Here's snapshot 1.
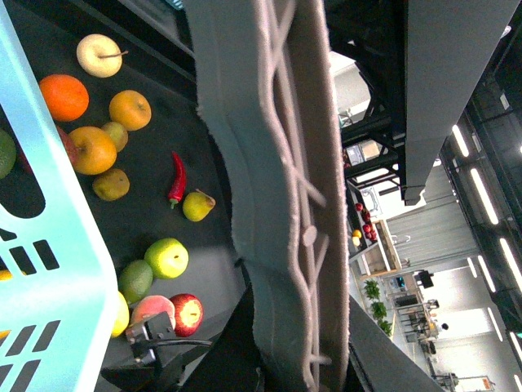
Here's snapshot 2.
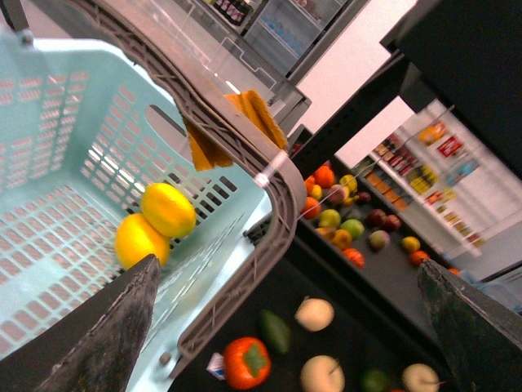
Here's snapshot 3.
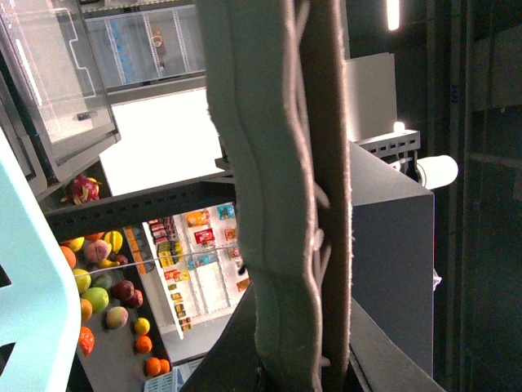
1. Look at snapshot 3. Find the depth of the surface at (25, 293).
The camera is 21.9 cm from the surface at (25, 293).
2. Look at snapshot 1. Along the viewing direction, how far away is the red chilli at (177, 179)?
The red chilli at (177, 179) sits about 79.9 cm away.
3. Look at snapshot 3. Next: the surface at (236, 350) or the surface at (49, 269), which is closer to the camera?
The surface at (236, 350) is nearer the lens.
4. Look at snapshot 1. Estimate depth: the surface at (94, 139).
It's about 53.7 cm away.
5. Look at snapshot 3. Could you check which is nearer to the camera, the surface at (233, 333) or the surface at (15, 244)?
It looks like the surface at (233, 333) is nearer.
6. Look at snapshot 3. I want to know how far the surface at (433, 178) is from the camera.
I'd say 78.5 cm.
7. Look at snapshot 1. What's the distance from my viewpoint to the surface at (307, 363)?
Depth: 6.1 cm.
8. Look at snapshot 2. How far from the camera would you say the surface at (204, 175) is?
The depth is 40.7 cm.
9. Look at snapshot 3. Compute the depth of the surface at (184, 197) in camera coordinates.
The surface at (184, 197) sits about 65.6 cm away.
